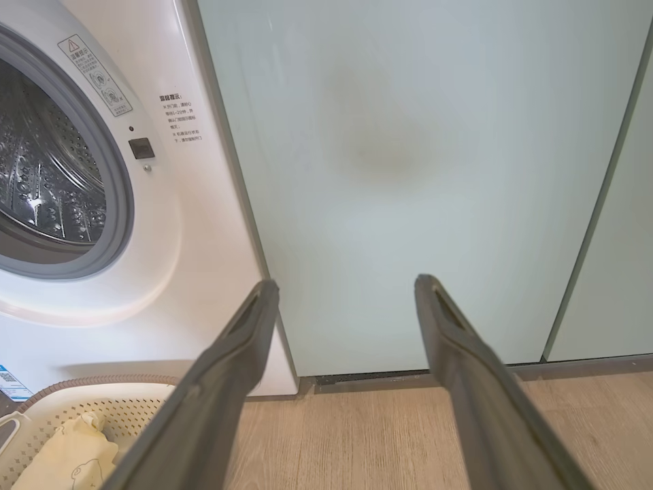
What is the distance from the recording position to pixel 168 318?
50.7 centimetres

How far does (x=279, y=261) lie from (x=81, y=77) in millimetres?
287

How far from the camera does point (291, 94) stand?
1.072ft

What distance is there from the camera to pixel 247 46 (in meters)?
0.306

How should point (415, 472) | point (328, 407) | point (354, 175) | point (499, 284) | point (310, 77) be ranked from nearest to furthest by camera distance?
point (310, 77) → point (354, 175) → point (499, 284) → point (415, 472) → point (328, 407)

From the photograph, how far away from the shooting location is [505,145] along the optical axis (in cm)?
34.2

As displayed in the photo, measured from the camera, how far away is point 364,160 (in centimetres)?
36.0

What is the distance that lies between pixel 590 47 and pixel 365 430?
1.974 ft

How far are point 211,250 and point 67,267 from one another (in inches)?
9.17

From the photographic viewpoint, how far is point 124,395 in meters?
0.553

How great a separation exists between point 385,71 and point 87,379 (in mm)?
625

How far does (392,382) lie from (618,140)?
0.514 metres

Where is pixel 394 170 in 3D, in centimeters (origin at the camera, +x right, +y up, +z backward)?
(7.5, 8.2, -36.3)

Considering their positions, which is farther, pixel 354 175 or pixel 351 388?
pixel 351 388

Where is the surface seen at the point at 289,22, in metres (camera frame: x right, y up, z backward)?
(-0.033, 0.197, -0.294)

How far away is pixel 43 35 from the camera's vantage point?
0.322 m

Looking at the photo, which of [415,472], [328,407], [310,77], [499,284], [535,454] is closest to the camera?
[535,454]

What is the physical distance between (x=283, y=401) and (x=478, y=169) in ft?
1.724

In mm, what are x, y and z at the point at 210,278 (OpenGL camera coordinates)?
(-156, -46, -459)

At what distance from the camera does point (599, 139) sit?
0.332 meters

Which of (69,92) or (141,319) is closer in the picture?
(69,92)

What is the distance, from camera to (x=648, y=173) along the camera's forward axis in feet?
1.142
